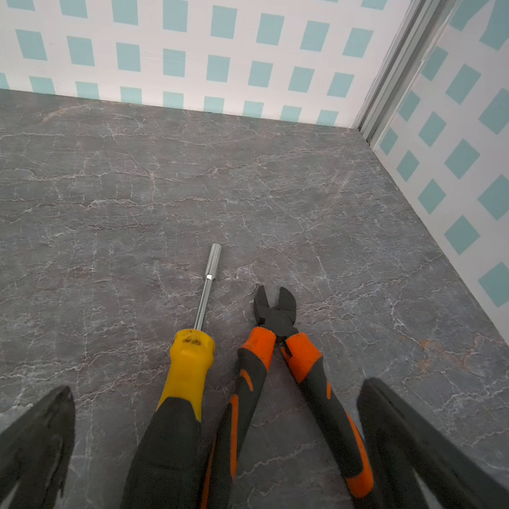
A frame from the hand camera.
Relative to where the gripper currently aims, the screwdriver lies 0.021 meters left and 0.047 meters down.
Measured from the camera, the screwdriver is 0.121 meters away.
